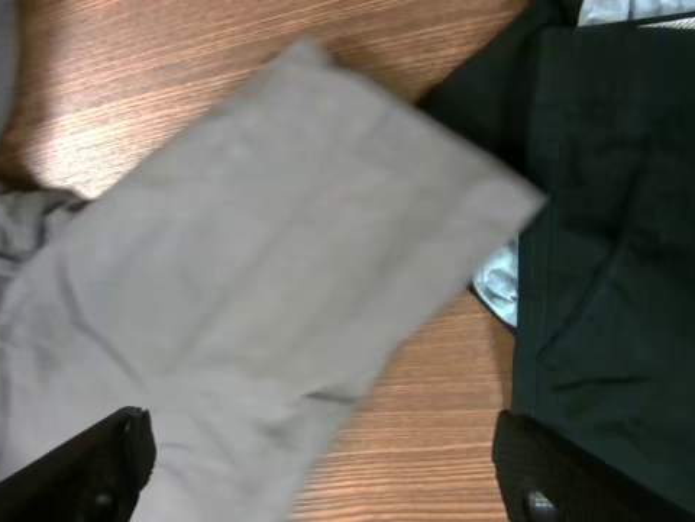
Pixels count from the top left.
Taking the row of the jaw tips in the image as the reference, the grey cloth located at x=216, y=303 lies above it.
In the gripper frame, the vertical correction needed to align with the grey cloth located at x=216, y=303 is 8.5 cm down.
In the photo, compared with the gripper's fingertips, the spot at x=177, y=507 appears lower.
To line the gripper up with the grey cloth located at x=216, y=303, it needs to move 7.2 cm to the left.
